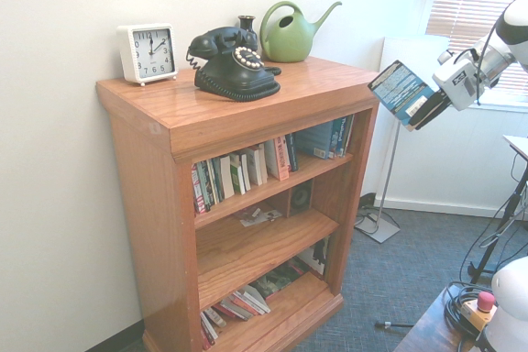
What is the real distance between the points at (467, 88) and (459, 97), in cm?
2.6
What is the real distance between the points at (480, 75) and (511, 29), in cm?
14.2
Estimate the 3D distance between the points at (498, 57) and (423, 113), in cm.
18.2
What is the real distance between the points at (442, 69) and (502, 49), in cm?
13.1
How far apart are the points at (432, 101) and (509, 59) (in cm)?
16.8
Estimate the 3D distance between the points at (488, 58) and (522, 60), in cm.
7.3
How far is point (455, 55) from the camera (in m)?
0.782
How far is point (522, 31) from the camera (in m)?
0.671
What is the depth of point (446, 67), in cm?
78.3
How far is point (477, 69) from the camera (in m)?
0.813
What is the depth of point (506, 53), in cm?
78.0
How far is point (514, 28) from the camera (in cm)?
68.1
